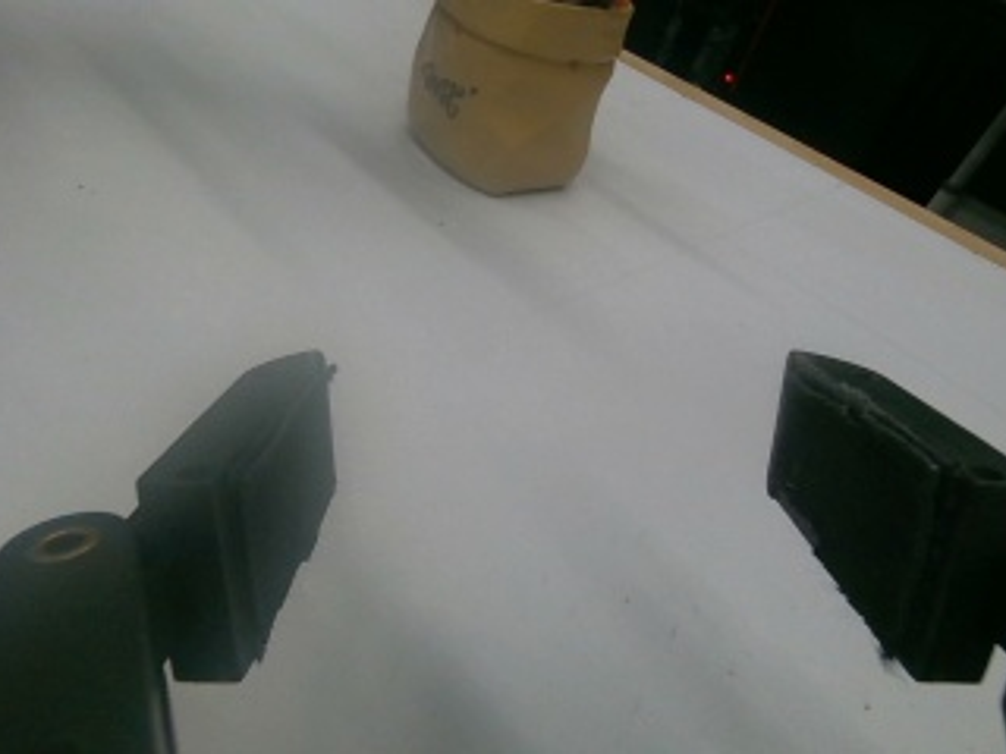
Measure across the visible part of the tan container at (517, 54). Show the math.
True span ≈ 7.8 cm
Edges: (410, 89), (595, 103)
Span in pixels = sqrt((595 - 410)^2 + (103 - 89)^2) = 186 px
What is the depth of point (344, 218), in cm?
24.7
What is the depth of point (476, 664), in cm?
13.7
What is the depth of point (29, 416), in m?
0.15
